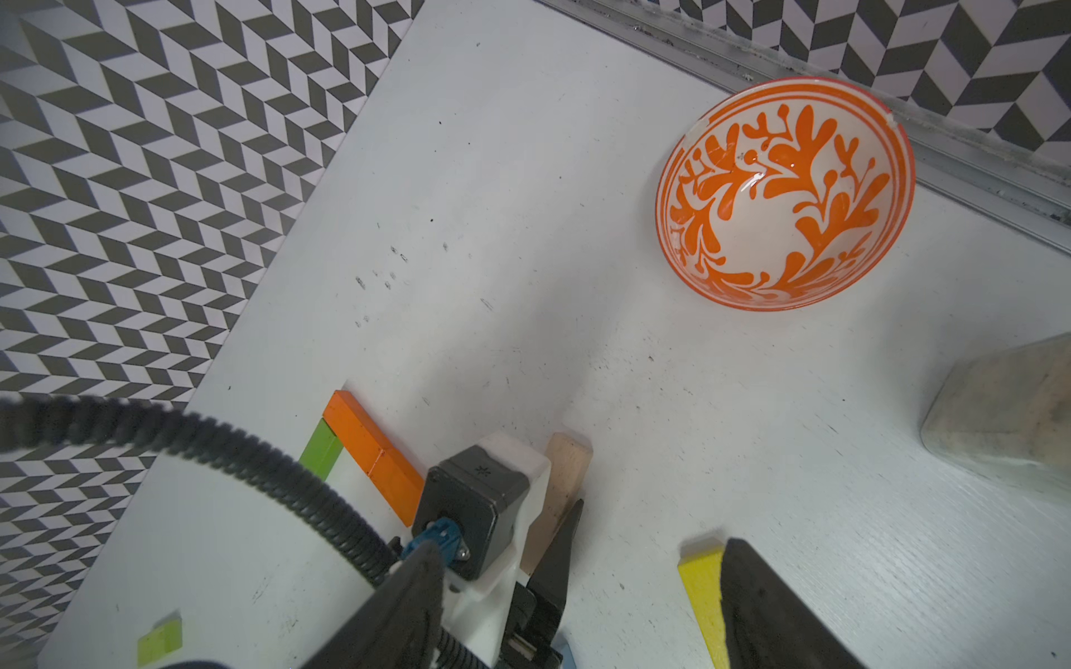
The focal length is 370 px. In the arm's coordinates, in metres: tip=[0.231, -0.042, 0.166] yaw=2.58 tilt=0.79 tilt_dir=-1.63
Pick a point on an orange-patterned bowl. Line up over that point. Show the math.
Orange-patterned bowl: pixel (695, 174)
Spot straight below the gripper: (670, 483)
Error right in the image ≈ 0.028 m
Error up in the image ≈ 0.178 m
Image right, in the arm's axes = (cos(yaw), sin(yaw)) = (cos(2.58), sin(2.58)) = (-0.846, 0.533)
Image up, in the arm's axes = (-sin(yaw), cos(yaw)) = (-0.533, -0.846)
Move = error right · image right + error up · image up = 0.028 · (-0.846, 0.533) + 0.178 · (-0.533, -0.846) = (-0.119, -0.136) m
Target = tip + move = (0.231, -0.042) + (-0.119, -0.136) = (0.112, -0.178) m
Distance to move = √((-0.119)² + (-0.136)²) = 0.181 m
Lined up before moving (within 0.02 m)? 0.181 ≥ 0.02, so no
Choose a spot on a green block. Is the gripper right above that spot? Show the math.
Green block: pixel (322, 454)
Spot straight below the gripper: (670, 483)
Error right in the image ≈ -0.311 m
Error up in the image ≈ 0.005 m
Image right, in the arm's axes = (cos(yaw), sin(yaw)) = (cos(2.58), sin(2.58)) = (-0.846, 0.533)
Image up, in the arm's axes = (-sin(yaw), cos(yaw)) = (-0.533, -0.846)
Move = error right · image right + error up · image up = -0.311 · (-0.846, 0.533) + 0.005 · (-0.533, -0.846) = (0.260, -0.170) m
Target = tip + move = (0.231, -0.042) + (0.260, -0.170) = (0.491, -0.212) m
Distance to move = √(0.260² + (-0.170)²) = 0.311 m
Lined up (within 0.02 m)? 0.311 ≥ 0.02, so no
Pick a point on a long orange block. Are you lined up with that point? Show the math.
Long orange block: pixel (374, 451)
Spot straight below the gripper: (670, 483)
Error right in the image ≈ -0.243 m
Error up in the image ≈ 0.010 m
Image right, in the arm's axes = (cos(yaw), sin(yaw)) = (cos(2.58), sin(2.58)) = (-0.846, 0.533)
Image up, in the arm's axes = (-sin(yaw), cos(yaw)) = (-0.533, -0.846)
Move = error right · image right + error up · image up = -0.243 · (-0.846, 0.533) + 0.010 · (-0.533, -0.846) = (0.200, -0.138) m
Target = tip + move = (0.231, -0.042) + (0.200, -0.138) = (0.431, -0.180) m
Distance to move = √(0.200² + (-0.138)²) = 0.243 m
Lined up (within 0.02 m)? 0.243 ≥ 0.02, so no
